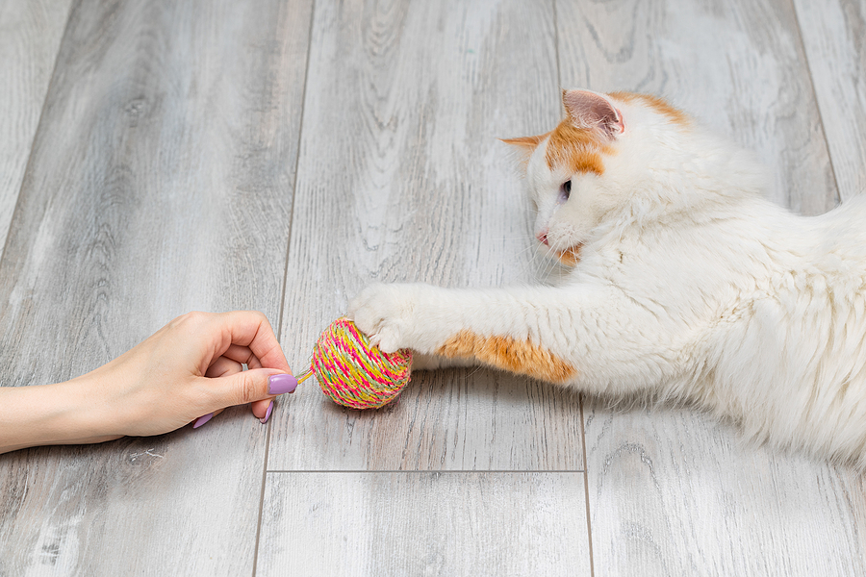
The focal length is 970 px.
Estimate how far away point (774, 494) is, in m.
0.642
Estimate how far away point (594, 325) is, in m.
0.619
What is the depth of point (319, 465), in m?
0.652
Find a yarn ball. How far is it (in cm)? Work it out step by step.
Position in the image: (358, 367)
Opposite edges: (315, 345), (400, 390)
Span in the image = √((400 - 315)² + (390 - 345)²) = 96 px
Actual span ≈ 6.2 cm
Depth = focal length × actual span / span in the image = 970 × 6.2 / 96 = 62.6 cm
